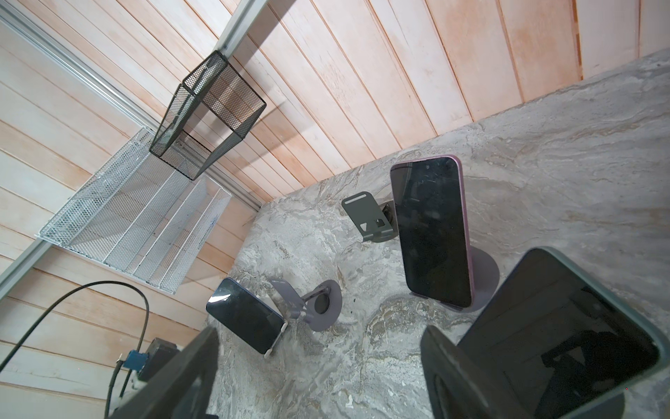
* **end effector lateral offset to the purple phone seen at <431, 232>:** right 11.9 cm
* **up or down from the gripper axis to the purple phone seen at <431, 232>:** down
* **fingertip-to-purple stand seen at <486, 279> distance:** 26.8 cm
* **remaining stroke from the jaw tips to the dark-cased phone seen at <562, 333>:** 3.2 cm
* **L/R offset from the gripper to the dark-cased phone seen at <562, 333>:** right 15.3 cm
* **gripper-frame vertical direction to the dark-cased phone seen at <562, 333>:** down
